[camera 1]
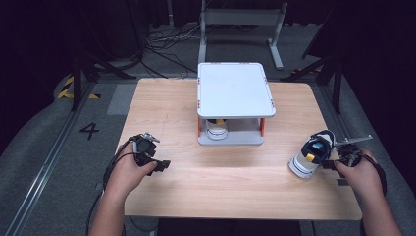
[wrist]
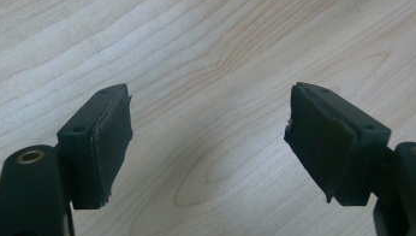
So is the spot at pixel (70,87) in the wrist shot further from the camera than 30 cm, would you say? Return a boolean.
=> false
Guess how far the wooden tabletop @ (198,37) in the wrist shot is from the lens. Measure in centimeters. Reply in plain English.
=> About 16.6 cm from the camera.
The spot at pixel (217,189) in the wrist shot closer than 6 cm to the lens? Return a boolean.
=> false
